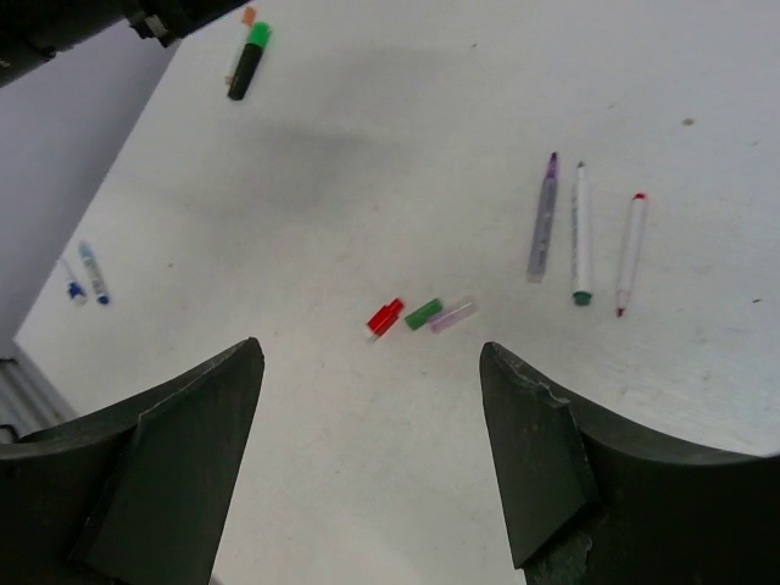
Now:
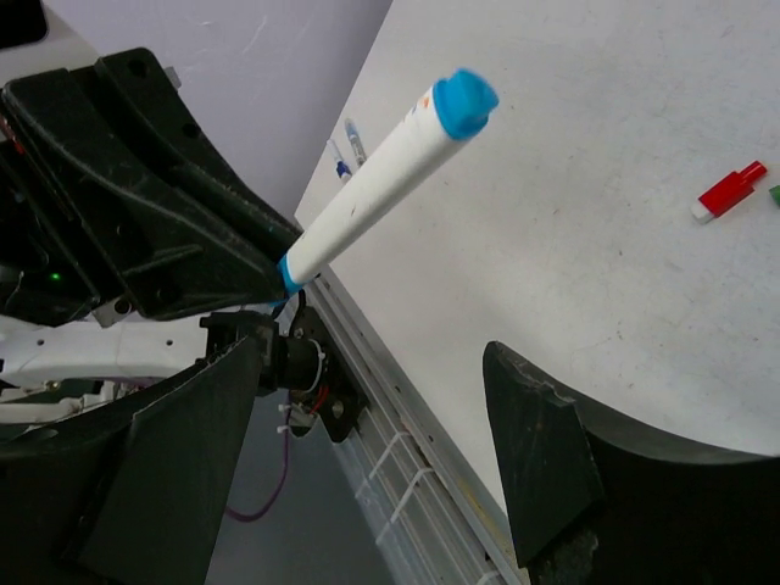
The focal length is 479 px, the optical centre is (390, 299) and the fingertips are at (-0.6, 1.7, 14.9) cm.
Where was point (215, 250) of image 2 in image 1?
out of view
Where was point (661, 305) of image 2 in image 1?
[351, 404]
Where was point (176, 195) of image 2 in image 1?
out of view
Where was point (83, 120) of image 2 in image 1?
out of view
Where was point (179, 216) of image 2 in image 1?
out of view
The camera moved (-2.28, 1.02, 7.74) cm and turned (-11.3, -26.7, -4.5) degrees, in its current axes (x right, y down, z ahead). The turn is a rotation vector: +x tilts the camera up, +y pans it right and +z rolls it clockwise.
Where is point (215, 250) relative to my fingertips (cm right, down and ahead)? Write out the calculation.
Match in image 1: out of view, so can't triangulate
Depth ≈ 16.8 cm
Right of the camera = (x - centre x) * depth / focal length = (215 - 390) * 16.8 / 479 = -6.1 cm
Down from the camera = (y - centre y) * depth / focal length = (250 - 299) * 16.8 / 479 = -1.7 cm
Offset = (right, down, depth) - fingertips = (-6.1, -1.7, 16.8) - (-0.6, 1.7, 14.9) = (-5.5, -3.4, 1.9) cm
Between the fingers? no
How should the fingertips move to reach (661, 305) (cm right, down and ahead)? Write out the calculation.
Match in image 1: (351, 404)
Lens distortion: small
With the camera's turn undone = (351, 404) rotated by (11.3, 26.7, 4.5) degrees = (578, 316)
Parallax in x = 578 - 661 = -83 px
Pixels from centre = 578 - 390 = 188 px
Depth = (focal length * move right - pixels from centre * move ahead) / parallax = (479 * (-2.28) - 188 * 7.74) / (-83) = (-1092.12 - 1455.12) / (-83) = -2547.24 / (-83) = 30.7 cm
Right of the camera = (x - centre x) * depth / focal length = (661 - 390) * 30.7 / 479 = 17.4 cm
Down from the camera = (y - centre y) * depth / focal length = (305 - 299) * 30.7 / 479 = 0.4 cm
Offset = (right, down, depth) - fingertips = (17.4, 0.4, 30.7) - (-0.6, 1.7, 14.9) = (18.0, -1.3, 15.8) cm
Between the fingers? no
